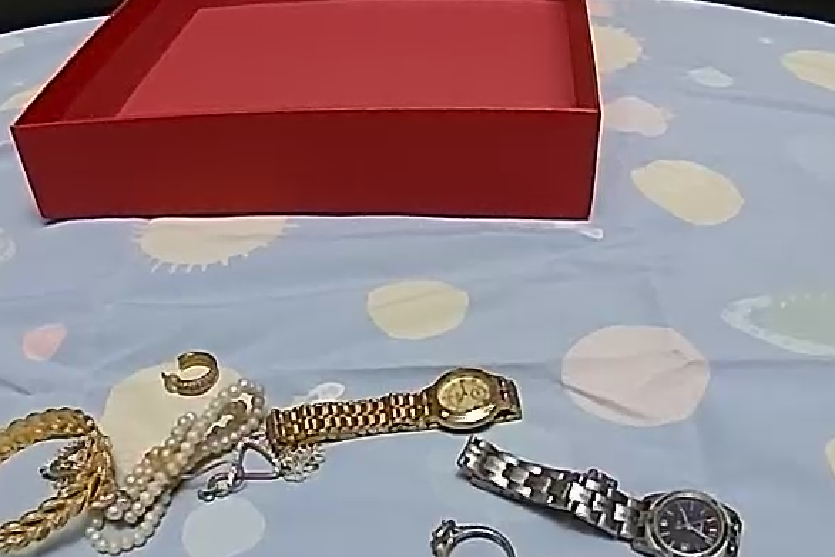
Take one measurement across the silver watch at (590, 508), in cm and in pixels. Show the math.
Actual size ≈ 8.2 cm
Edges: (463, 476), (739, 547)
Size in the image = sqrt((739 - 463)^2 + (547 - 476)^2) = 285 px
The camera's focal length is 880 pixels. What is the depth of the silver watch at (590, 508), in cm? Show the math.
Depth = focal length * actual size / size in the image = 880 * 8.2 / 285 = 25.3 cm
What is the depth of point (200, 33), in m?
0.48
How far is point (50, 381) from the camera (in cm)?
29.0
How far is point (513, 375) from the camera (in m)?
0.28
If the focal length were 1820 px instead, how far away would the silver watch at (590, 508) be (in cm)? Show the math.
Depth = focal length * actual size / size in the image = 1820 * 8.2 / 285 = 52.4 cm
